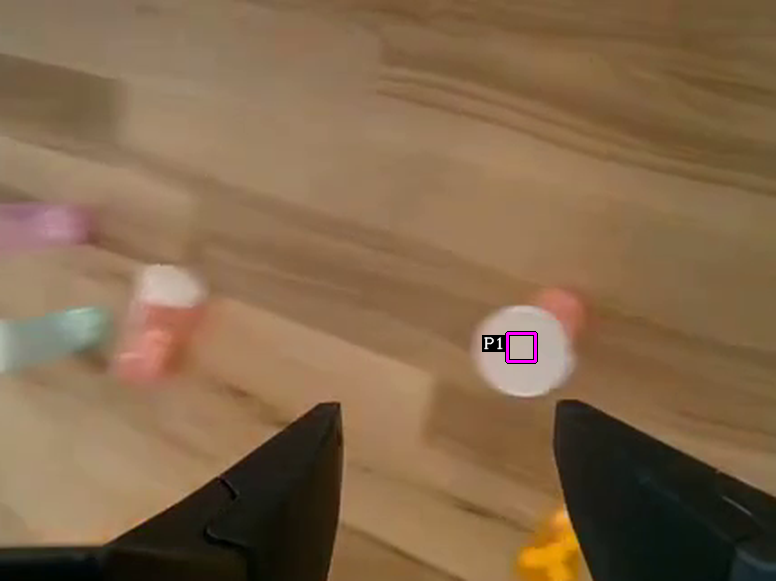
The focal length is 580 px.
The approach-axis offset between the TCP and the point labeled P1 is six centimetres.
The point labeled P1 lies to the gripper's right.
